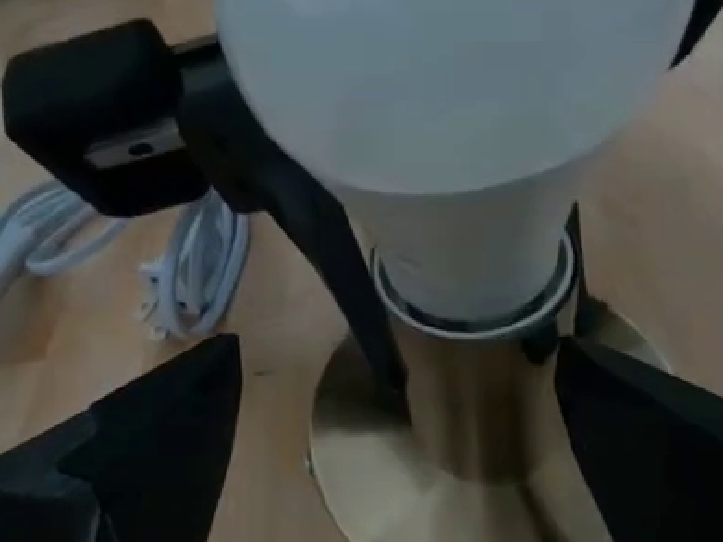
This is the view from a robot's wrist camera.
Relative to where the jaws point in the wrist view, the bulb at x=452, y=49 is 5.4 cm up.
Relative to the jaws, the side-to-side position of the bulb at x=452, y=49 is 0.2 cm right.
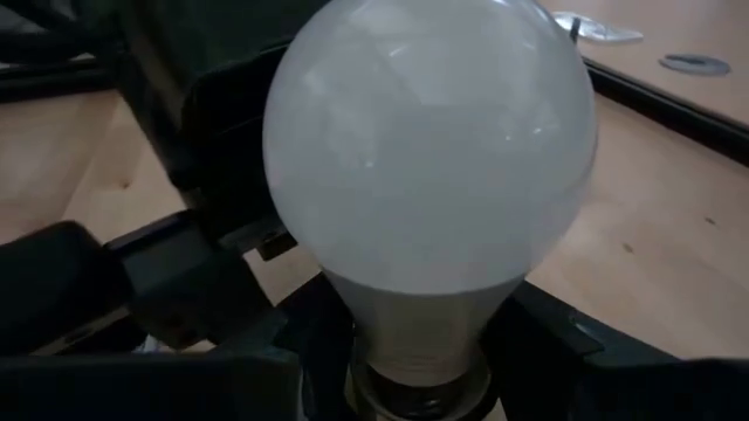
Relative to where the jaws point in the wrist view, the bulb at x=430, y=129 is 4.8 cm up.
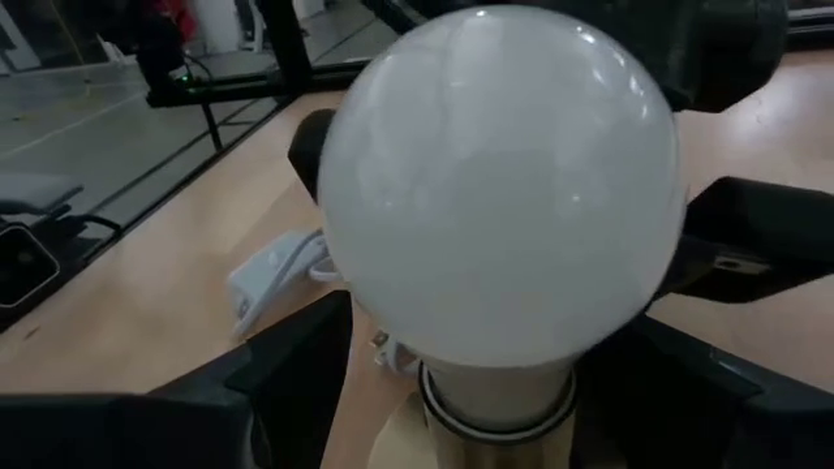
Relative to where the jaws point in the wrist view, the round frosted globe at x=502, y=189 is 4.2 cm up.
